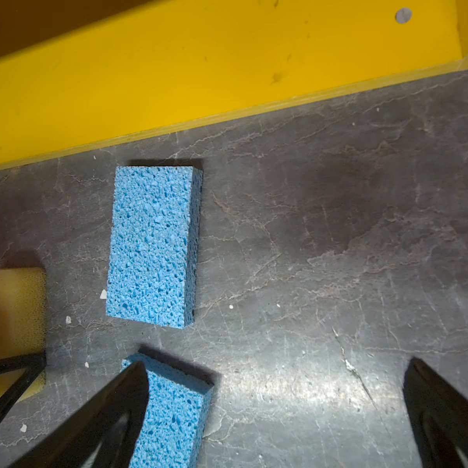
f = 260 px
How far ahead along the tool axis is the blue sponge at 158,194 from the TCP? Tell me briefly. About 142 mm along the axis.
How far ahead along the tool axis is the yellow sponge at 5,295 from the TCP? Tell me briefly. About 132 mm along the axis.
Sideways adjustment for the yellow sponge at 5,295? Tell me briefly. Something like 243 mm to the left.
in gripper-cam coordinates, is the blue sponge at 158,194 an up move or a down move? Answer in a sentence. Move up in the image.
Which way should I jog the tool to line it up with the blue sponge at 158,194, left or right? Tell me briefly. Left, no doubt.
